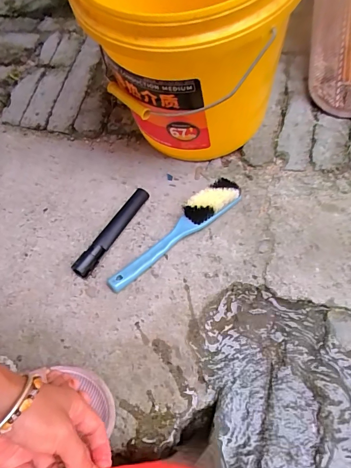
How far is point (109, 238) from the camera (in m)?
0.481
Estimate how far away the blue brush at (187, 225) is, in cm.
48.1
